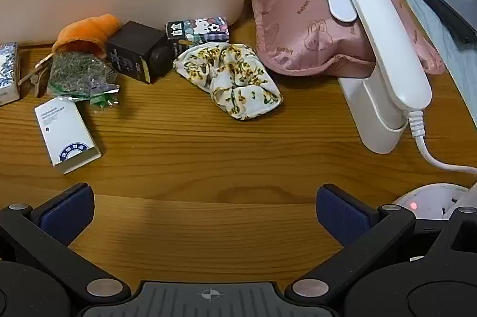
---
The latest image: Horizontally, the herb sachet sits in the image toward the left.
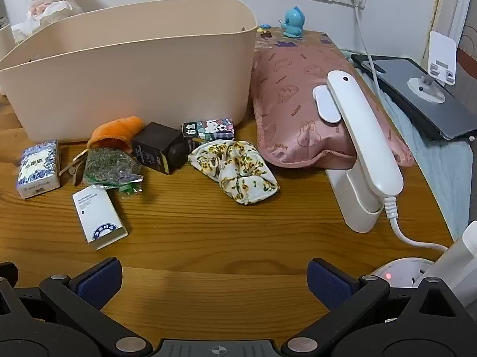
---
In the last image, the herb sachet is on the left.
